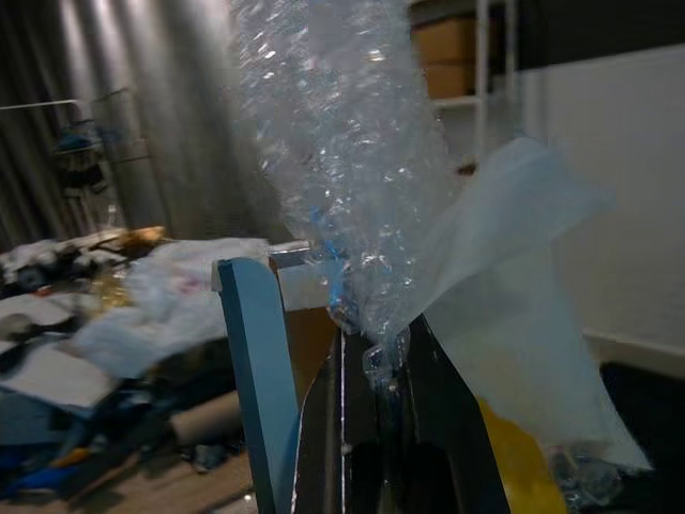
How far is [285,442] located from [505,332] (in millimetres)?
71

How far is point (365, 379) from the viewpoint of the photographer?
0.245 ft

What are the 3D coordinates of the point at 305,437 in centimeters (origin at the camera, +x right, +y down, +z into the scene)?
(-0.5, 3.0, 6.9)

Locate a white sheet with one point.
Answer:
(513, 278)

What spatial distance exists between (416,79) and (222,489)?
344mm

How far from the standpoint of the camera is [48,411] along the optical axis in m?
0.377

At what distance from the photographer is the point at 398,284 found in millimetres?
86

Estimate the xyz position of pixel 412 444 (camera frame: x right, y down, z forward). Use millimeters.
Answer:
(11, 30, 67)

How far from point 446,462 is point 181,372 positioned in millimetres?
376

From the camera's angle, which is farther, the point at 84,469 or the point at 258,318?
the point at 84,469

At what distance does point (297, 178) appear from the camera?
104 millimetres

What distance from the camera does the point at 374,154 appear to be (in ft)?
0.336

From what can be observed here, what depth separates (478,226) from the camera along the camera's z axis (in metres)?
0.099

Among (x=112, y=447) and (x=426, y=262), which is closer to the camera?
(x=426, y=262)

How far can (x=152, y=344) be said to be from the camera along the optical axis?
14.67 inches

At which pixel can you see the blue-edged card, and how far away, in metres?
[262, 376], 0.080 metres

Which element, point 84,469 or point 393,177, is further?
point 84,469

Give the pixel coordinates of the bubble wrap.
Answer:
(343, 160)

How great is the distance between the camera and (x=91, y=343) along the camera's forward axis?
36.1cm

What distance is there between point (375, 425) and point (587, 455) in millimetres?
86
